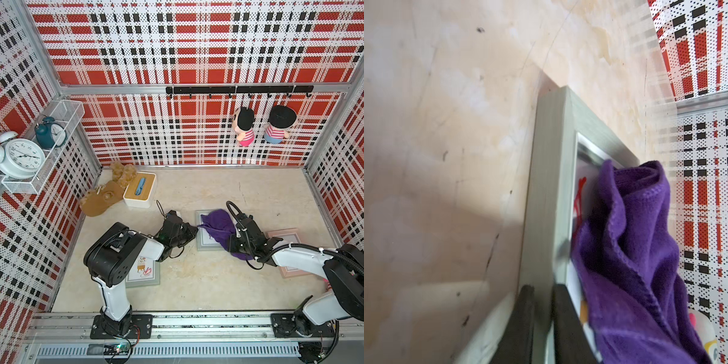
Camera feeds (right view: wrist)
left or right to line up w/ the cloth at (x=631, y=252)?
1) right
2) left
Answer: 1
Advance the TCP 0.04 m along its approach direction: would it remain short of the cloth at (x=631, y=252)?
1) Yes
2) No
Answer: 2
